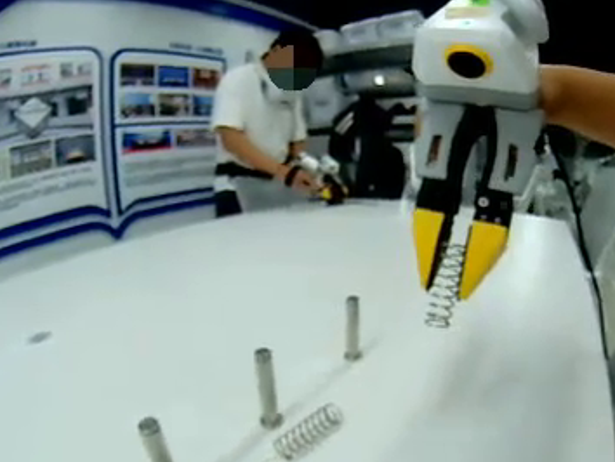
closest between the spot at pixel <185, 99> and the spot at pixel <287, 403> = The spot at pixel <287, 403>
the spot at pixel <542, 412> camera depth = 0.7 feet
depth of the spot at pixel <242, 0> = 8.8 feet
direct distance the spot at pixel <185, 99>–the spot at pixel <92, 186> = 3.0 feet
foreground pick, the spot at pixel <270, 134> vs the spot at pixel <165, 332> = The spot at pixel <165, 332>
